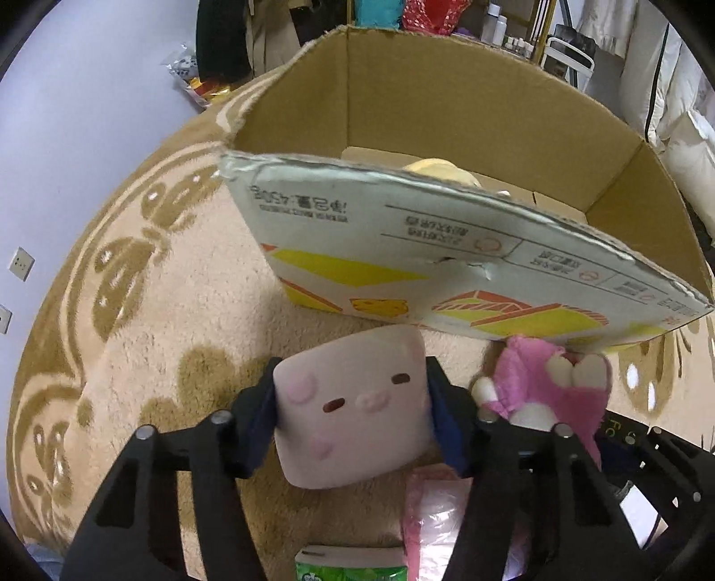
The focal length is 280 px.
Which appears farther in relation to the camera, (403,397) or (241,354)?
(241,354)

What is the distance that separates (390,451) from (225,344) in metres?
0.111

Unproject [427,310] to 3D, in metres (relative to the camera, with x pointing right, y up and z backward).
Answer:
(0.034, -0.008, -0.121)

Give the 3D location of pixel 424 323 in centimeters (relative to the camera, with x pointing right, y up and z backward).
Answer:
(3.7, -1.6, -14.0)

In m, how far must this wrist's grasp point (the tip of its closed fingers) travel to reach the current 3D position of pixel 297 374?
0.041

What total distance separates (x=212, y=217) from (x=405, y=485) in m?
0.218

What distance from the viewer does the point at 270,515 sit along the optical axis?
105 mm

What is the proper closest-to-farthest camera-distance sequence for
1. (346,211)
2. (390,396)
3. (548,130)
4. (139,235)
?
(346,211) < (390,396) < (548,130) < (139,235)

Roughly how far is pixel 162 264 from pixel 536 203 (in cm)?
30.4

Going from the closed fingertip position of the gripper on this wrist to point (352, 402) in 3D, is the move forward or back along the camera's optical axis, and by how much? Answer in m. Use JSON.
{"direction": "back", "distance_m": 0.042}

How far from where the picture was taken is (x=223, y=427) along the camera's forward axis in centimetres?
6.8

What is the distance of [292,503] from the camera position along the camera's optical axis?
11.0 centimetres

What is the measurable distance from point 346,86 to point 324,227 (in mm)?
143

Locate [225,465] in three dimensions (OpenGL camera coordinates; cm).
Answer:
(-3.3, -4.5, -5.5)

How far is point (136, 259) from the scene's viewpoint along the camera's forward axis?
17.7 cm

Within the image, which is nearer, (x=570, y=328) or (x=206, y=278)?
(x=570, y=328)

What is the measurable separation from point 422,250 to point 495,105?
152 mm

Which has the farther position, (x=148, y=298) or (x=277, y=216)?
(x=148, y=298)

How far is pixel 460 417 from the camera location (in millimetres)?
75

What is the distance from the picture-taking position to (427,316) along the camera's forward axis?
12.9 centimetres

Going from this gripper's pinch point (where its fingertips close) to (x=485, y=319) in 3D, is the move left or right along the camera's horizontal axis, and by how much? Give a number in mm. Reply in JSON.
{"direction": "right", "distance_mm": 61}

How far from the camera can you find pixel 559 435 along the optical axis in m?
0.057

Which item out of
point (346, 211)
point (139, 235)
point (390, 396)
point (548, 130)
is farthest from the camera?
point (139, 235)

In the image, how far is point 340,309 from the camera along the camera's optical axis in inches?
5.77

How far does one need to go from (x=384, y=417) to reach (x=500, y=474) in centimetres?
4.5

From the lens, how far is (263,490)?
0.112 meters

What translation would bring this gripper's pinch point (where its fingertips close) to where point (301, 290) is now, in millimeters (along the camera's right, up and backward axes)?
(-25, 35, -2)
